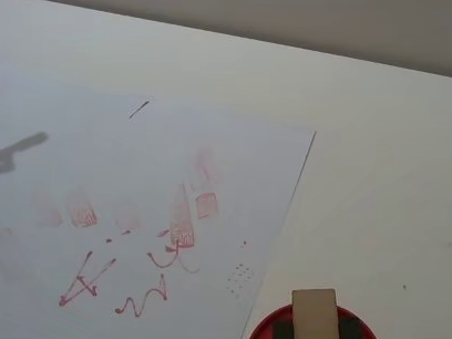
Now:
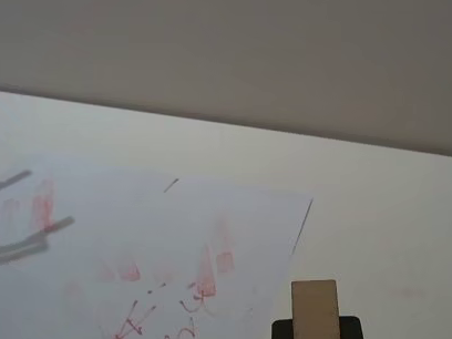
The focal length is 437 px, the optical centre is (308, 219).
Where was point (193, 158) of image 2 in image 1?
[169, 78]
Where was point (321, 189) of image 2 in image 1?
[330, 119]
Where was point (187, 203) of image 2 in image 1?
[161, 130]
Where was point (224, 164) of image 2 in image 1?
[208, 85]
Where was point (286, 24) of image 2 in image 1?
out of view
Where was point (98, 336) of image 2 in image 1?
[37, 297]
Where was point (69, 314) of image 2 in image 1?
[0, 267]
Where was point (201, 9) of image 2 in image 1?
out of view
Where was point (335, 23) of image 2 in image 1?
out of view
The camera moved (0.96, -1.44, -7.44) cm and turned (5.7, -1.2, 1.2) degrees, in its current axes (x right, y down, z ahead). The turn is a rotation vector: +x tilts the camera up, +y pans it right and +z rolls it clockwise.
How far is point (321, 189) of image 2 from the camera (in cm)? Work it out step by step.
Same point in image 1: (330, 119)
Lens distortion: small
Without the rotation = (330, 119) rotated by (-5.7, 1.2, -1.2) degrees = (337, 163)
Shift in y = 163 − 189 = -26 px
Pixels from centre = 163 − 219 = -56 px
Depth = (focal length × move down − pixels from centre × move ahead) / shift = (437 × (-1.44) − (-56) × (-7.44)) / (-26) = (-629.28 − 416.64) / (-26) = -1045.92 / (-26) = 40.2 cm
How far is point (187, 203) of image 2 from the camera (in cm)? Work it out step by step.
Same point in image 1: (161, 130)
Lens distortion: small
Without the rotation = (161, 130) rotated by (-5.7, 1.2, -1.2) degrees = (172, 178)
Shift in y = 178 − 203 = -25 px
Pixels from centre = 178 − 219 = -41 px
Depth = (focal length × move down − pixels from centre × move ahead) / shift = (437 × (-1.44) − (-41) × (-7.44)) / (-25) = (-629.28 − 305.04) / (-25) = -934.32 / (-25) = 37.4 cm
